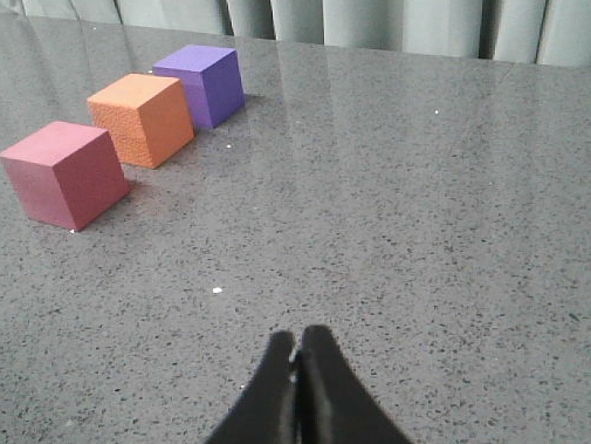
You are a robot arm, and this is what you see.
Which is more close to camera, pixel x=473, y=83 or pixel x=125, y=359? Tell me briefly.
Of pixel x=473, y=83 and pixel x=125, y=359, the one in front from the camera's view is pixel x=125, y=359.
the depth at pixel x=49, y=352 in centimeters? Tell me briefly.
The z-distance from the camera to pixel x=49, y=352 is 34.9 cm.
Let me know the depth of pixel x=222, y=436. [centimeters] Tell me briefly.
Along the camera's viewing axis, pixel x=222, y=436 is 7.7 cm out.
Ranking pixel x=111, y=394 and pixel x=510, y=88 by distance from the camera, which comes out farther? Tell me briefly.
Of pixel x=111, y=394 and pixel x=510, y=88, the one sitting further away is pixel x=510, y=88.
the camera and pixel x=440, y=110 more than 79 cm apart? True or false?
false
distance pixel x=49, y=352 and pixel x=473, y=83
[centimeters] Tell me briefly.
In the real scene, pixel x=49, y=352 and pixel x=473, y=83 are separated by 45.5 cm, point to point.
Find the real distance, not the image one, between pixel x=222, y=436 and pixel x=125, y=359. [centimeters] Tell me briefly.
The distance separating pixel x=222, y=436 and pixel x=125, y=359 is roughly 27.9 cm.
